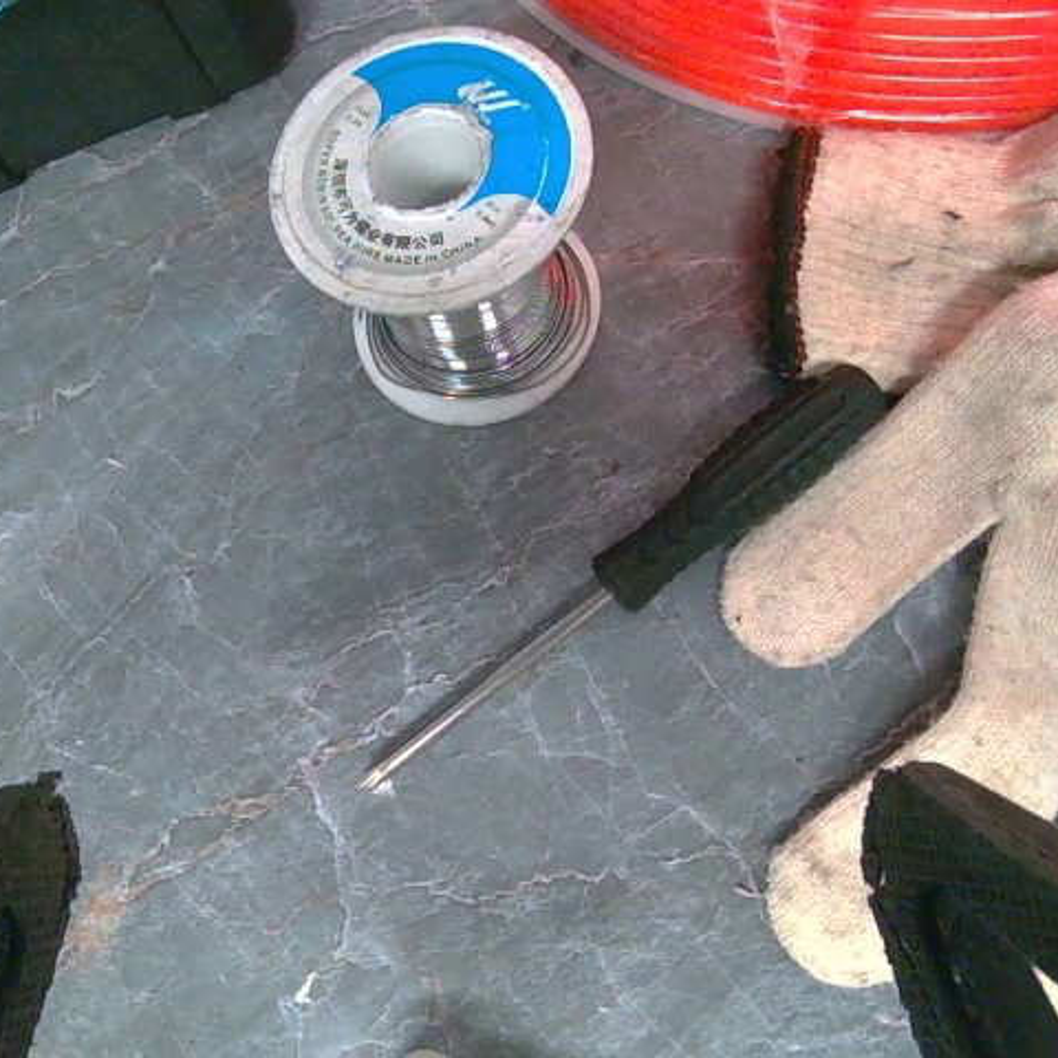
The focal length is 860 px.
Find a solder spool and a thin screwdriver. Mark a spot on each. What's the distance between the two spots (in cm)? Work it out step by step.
Solder spool: at (430, 170), depth ≈ 16.7 cm
Thin screwdriver: at (812, 424), depth ≈ 18.5 cm
Difference across the image ≈ 9.5 cm
Depth difference = 18.5 - 16.7 = 1.8 cm
Straight-line distance = √(difference across the image² + depth difference²) = √(9.5² + 1.8²) = 9.7 cm
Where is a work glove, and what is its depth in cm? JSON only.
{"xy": [1023, 439], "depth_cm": 17.2}
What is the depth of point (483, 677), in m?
0.200
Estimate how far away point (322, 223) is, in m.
0.167
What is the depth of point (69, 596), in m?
0.227
